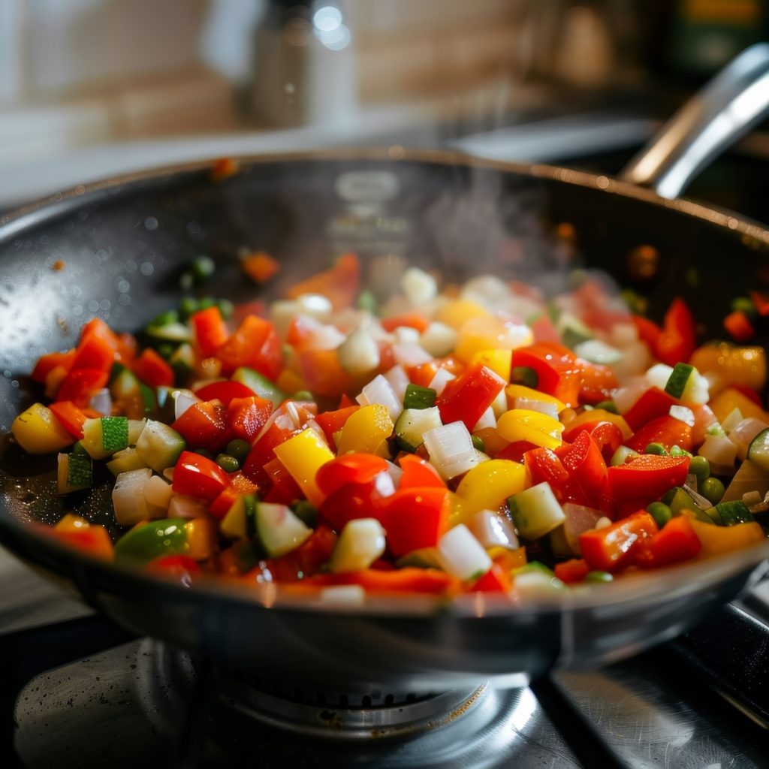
### distance camera the diced zucchini seen at x=536, y=511
(in cm)
The diced zucchini seen at x=536, y=511 sits about 39.7 cm away.

### Find the depth of the diced white onion seen at x=131, y=497. (in cm)
That's 42.0 cm.

### From this vantage point, how far off is the stove burner? (in cm)
Looks like 37.5 cm.

### Tell me if the spot at x=599, y=619 is farther away than the spot at x=31, y=596.
no

### If you measured straight from the diced white onion seen at x=131, y=497 to the stove burner seen at x=303, y=704 with a ruler, what would you get? (in cm)
Looks like 9.2 cm.

### Depth reading at the spot at x=112, y=365? (in cm)
48.3 cm, roughly.

### At what distance from the camera does the spot at x=97, y=288 appear? (in cm)
It's roughly 50.3 cm from the lens.

